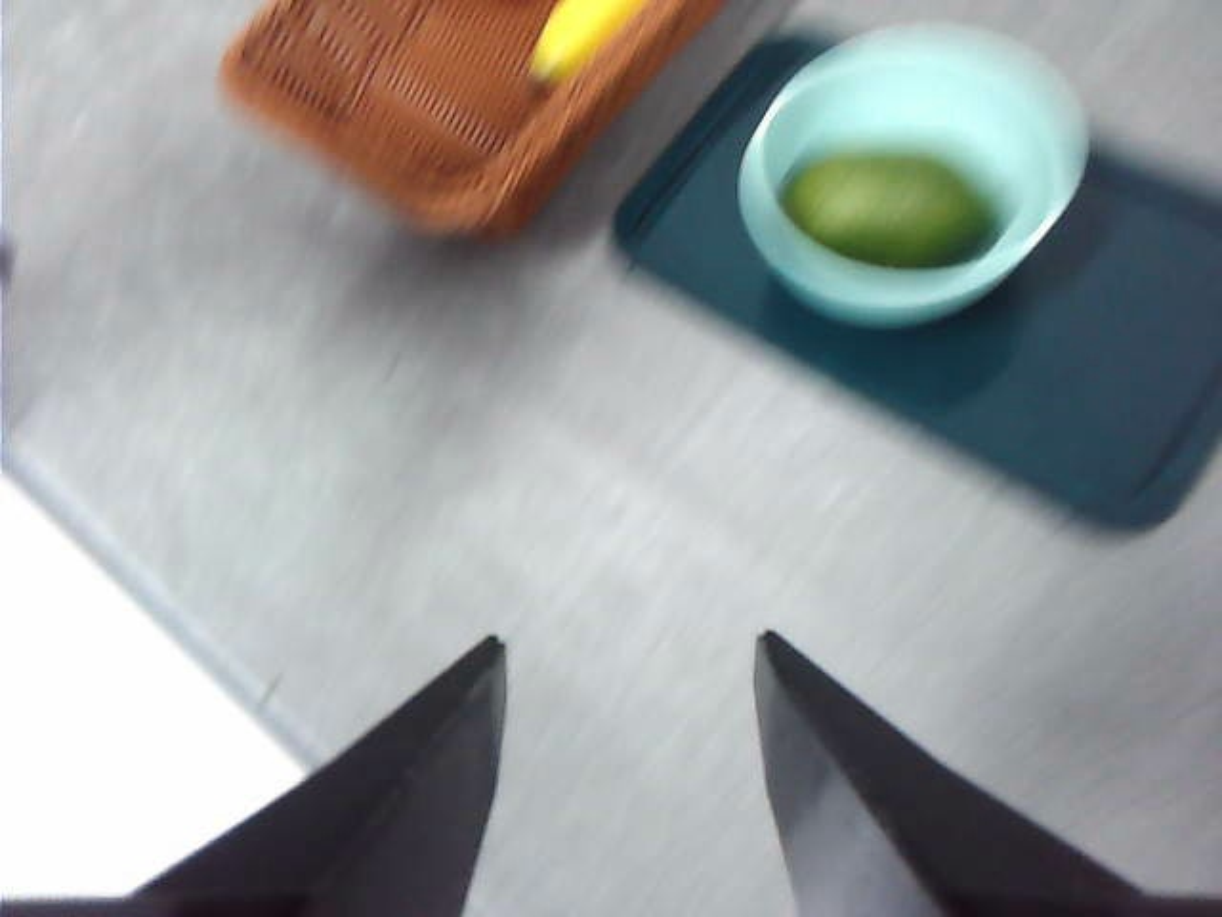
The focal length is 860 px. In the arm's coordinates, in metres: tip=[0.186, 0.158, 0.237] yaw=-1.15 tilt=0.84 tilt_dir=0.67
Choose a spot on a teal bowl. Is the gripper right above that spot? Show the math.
Teal bowl: pixel (917, 96)
Spot straight below the gripper: (778, 785)
Gap right in the picture: about 0.079 m
Gap up in the picture: about 0.266 m
Picture right, in the arm's axes = (cos(yaw), sin(yaw)) = (cos(-1.15), sin(-1.15)) = (0.408, -0.913)
Picture up, in the arm's axes = (-sin(yaw), cos(yaw)) = (0.913, 0.408)
Move = gap right * picture right + gap up * picture up = 0.079 * (0.408, -0.913) + 0.266 * (0.913, 0.408) = (0.275, 0.036) m
New position = tip + move = (0.186, 0.158) + (0.275, 0.036) = (0.461, 0.194) m
Distance to move = sqrt(0.275^2 + 0.036^2) = 0.277 m
Lined up (within 0.02 m)? 0.277 >= 0.02, so no
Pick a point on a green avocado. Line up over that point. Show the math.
Green avocado: pixel (888, 207)
Spot straight below the gripper: (778, 785)
Gap right in the picture: about 0.061 m
Gap up in the picture: about 0.205 m
Picture right, in the arm's axes = (cos(yaw), sin(yaw)) = (cos(-1.15), sin(-1.15)) = (0.408, -0.913)
Picture up, in the arm's axes = (-sin(yaw), cos(yaw)) = (0.913, 0.408)
Move = gap right * picture right + gap up * picture up = 0.061 * (0.408, -0.913) + 0.205 * (0.913, 0.408) = (0.212, 0.028) m
New position = tip + move = (0.186, 0.158) + (0.212, 0.028) = (0.398, 0.186) m
Distance to move = sqrt(0.212^2 + 0.028^2) = 0.214 m
Already lined up (within 0.02 m)? 0.214 >= 0.02, so no
